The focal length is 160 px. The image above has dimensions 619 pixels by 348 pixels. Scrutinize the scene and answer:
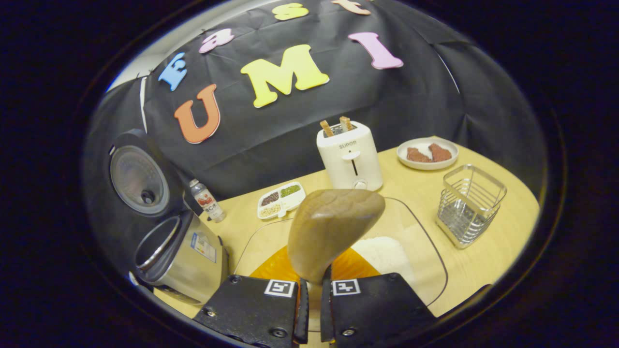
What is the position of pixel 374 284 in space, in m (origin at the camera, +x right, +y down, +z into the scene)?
(0.035, 0.068, 0.060)

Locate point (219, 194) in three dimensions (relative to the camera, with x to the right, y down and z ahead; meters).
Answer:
(-0.494, 0.107, 0.733)

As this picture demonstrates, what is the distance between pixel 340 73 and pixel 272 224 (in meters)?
0.70

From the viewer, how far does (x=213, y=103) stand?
564mm

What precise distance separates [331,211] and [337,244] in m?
0.02

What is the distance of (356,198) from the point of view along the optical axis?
0.230 ft

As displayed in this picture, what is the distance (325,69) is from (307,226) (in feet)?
2.38

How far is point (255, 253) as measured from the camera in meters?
0.30

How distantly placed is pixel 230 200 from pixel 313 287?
0.68m

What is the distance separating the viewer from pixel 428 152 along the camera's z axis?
399 mm

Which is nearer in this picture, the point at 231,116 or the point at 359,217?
the point at 359,217

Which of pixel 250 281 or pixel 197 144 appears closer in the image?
pixel 250 281

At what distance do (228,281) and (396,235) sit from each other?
0.26 meters

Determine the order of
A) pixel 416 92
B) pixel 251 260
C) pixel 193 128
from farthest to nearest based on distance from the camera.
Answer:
pixel 193 128
pixel 416 92
pixel 251 260

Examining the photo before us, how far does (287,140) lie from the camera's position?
648mm

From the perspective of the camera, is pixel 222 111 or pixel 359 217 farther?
pixel 222 111

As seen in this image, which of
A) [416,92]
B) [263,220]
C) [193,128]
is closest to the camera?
[263,220]

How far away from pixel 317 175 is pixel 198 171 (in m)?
0.64

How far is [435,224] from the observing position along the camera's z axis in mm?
199

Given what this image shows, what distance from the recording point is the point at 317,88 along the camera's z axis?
56.1 centimetres

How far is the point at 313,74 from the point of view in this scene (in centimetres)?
53.7

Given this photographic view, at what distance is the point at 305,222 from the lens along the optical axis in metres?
0.07

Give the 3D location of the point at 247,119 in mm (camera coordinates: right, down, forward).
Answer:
(-284, -295, 608)
